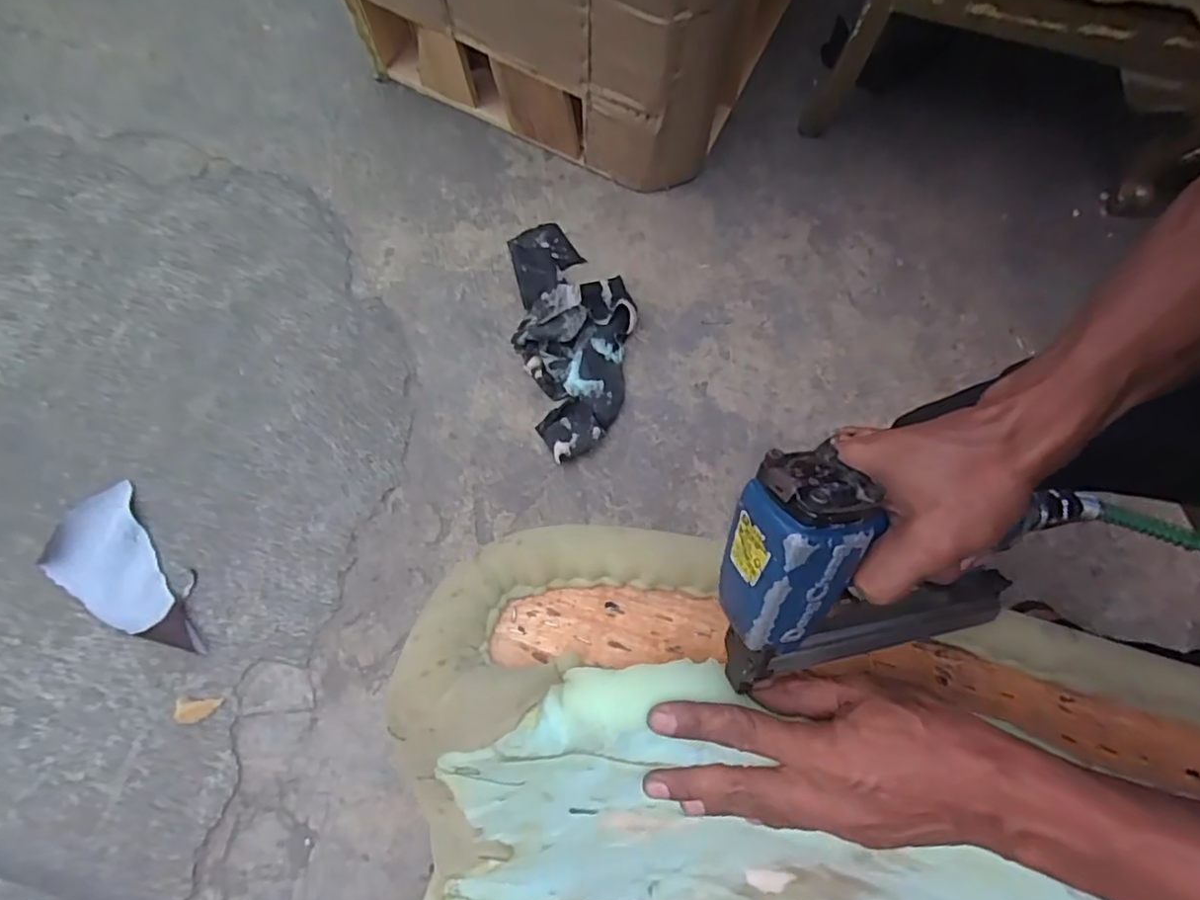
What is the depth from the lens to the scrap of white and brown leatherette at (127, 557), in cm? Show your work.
Edge pixels: (121, 482), (199, 654)
Actual size across the view: about 30.1 cm
Apparent size = sqrt((199 - 121)^2 + (654 - 482)^2) = 189 px
Focal length: about 620 px
Depth = focal length * actual size / apparent size = 620 * 30.1 / 189 = 98.7 cm
